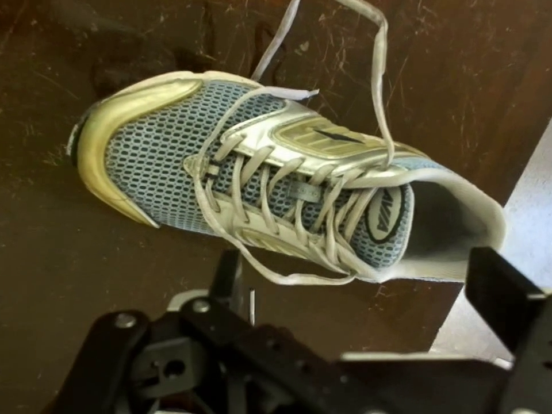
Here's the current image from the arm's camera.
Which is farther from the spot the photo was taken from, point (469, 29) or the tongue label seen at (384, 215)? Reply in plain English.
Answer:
Point (469, 29), by depth.
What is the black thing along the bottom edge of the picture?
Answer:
It looks like part of a robot gripper, with black jaws and metal screws.
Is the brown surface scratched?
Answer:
Yes, it has visible scratches.
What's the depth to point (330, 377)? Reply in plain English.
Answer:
About 7.9 centimetres from the camera.
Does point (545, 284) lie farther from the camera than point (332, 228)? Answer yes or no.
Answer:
yes
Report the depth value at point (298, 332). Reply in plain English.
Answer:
36.8 centimetres or so.
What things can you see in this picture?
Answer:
I can see a running shoe with loose laces, a scratched dark brown surface, and parts of a black gripper.
